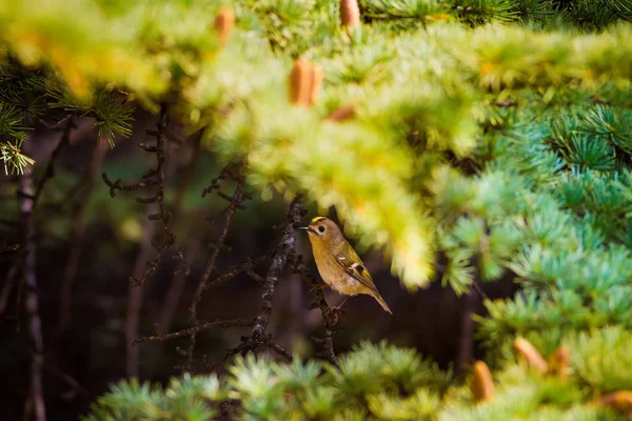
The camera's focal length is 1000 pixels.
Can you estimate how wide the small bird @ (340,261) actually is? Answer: 1.4 inches
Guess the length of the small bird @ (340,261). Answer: 3.3 inches
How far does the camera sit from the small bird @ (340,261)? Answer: 27.4 inches
